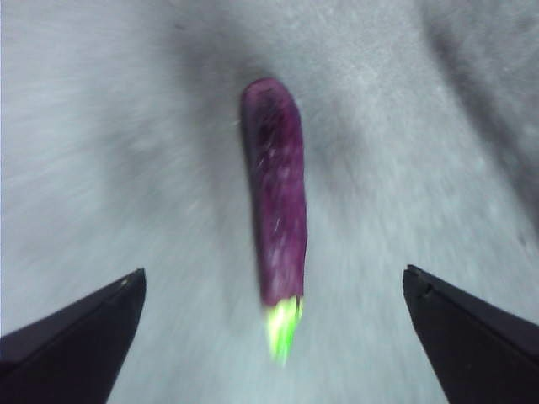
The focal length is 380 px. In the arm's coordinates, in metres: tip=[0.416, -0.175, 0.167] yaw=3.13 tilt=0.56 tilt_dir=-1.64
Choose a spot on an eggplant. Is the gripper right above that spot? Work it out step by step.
Eggplant: at (278, 210)
Where the gripper would land: (270, 279)
Gap right in the image ≈ 0.005 m
Gap up in the image ≈ 0.044 m
Image right, in the arm's axes = (cos(yaw), sin(yaw)) = (cos(3.13), sin(3.13)) = (-1.000, 0.012)
Image up, in the arm's axes = (-sin(yaw), cos(yaw)) = (-0.012, -1.000)
Move = gap right × image right + gap up × image up = 0.005 × (-1.000, 0.012) + 0.044 × (-0.012, -1.000) = (-0.006, -0.044) m
Target = tip + move = (0.416, -0.175) + (-0.006, -0.044) = (0.410, -0.219) m
Distance to move = √((-0.006)² + (-0.044)²) = 0.044 m
Lined up (within 0.02 m)? 0.044 ≥ 0.02, so no
